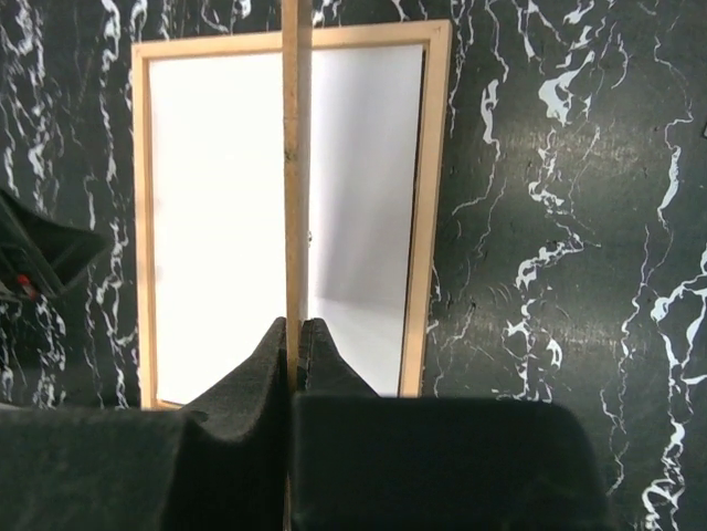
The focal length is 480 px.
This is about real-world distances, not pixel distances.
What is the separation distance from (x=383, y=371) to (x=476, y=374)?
90mm

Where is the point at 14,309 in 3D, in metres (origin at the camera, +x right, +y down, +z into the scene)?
(-0.483, 0.062, 0.647)

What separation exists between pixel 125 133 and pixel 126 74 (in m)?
0.065

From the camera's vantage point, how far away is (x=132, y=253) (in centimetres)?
56.7

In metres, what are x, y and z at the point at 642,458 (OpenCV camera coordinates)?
(0.252, 0.169, 0.430)

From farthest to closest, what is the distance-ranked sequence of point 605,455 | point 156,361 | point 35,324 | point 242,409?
point 35,324 > point 156,361 > point 605,455 > point 242,409

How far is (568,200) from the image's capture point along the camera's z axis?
0.416 metres

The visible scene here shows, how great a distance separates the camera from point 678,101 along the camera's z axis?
382mm

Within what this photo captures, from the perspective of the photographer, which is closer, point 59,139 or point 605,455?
point 605,455

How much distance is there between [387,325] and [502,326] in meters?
0.108

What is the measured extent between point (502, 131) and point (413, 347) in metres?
0.210

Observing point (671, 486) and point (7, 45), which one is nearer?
point (671, 486)

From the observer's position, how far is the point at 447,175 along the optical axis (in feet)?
1.452

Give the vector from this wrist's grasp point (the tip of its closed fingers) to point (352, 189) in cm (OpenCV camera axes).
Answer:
(1.6, -9.3, 32.2)

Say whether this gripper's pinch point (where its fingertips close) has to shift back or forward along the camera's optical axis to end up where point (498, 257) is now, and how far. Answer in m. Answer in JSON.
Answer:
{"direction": "forward", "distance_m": 0.292}

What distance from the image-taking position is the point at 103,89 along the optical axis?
0.543 m

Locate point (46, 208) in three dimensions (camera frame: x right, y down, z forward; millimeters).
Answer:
(-401, -75, 599)

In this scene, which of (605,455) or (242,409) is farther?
(605,455)

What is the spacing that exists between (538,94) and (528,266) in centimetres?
14.5

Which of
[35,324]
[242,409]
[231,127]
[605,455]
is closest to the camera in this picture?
[242,409]

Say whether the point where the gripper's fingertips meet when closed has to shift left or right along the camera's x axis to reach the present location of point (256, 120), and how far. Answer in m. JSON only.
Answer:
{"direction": "left", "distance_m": 0.083}

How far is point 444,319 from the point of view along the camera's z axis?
1.521 ft

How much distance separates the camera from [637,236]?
0.405 m

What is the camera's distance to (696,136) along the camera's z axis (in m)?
0.382

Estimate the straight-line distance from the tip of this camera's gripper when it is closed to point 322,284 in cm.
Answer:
34.8

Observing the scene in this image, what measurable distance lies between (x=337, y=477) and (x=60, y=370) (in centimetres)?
74.4

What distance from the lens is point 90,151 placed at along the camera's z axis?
563 mm
